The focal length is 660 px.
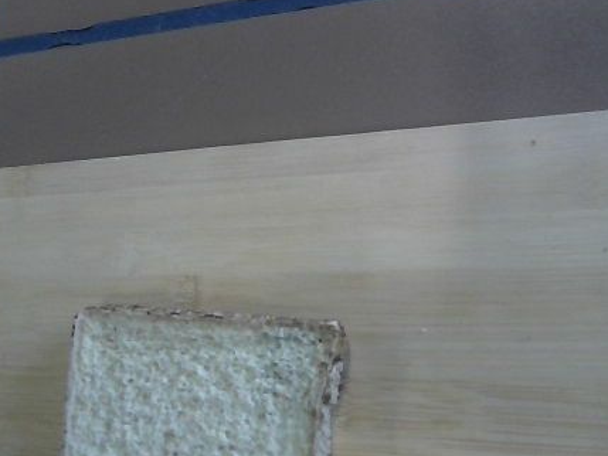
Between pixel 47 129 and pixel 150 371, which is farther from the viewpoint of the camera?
pixel 47 129

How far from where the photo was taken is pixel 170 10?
32.2cm

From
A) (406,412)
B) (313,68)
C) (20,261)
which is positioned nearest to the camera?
(406,412)

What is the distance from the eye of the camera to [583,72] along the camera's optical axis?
23.9cm

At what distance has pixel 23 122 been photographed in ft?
1.125

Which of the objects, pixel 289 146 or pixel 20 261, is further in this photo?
pixel 20 261

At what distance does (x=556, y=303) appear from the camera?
217mm

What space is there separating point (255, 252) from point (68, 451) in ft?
0.346

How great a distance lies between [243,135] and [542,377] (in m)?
0.159

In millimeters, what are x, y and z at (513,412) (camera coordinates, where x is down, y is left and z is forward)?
(62, -70, 216)

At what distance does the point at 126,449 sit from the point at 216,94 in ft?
0.506

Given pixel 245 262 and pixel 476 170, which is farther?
pixel 245 262

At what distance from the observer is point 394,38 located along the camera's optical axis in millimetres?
272

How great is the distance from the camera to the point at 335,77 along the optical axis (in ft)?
0.916

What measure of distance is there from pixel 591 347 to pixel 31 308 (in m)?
0.234

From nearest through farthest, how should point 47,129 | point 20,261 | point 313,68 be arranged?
point 313,68, point 20,261, point 47,129

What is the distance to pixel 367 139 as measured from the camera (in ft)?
0.850

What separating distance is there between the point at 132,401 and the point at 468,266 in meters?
0.138

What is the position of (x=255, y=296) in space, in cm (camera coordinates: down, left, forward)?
(2.7, 1.9, 26.1)

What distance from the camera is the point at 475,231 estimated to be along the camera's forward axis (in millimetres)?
233

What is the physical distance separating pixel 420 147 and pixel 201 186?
0.095m

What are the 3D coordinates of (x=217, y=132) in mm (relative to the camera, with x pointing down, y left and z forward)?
(-43, 39, 297)

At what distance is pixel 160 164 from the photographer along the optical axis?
0.295m
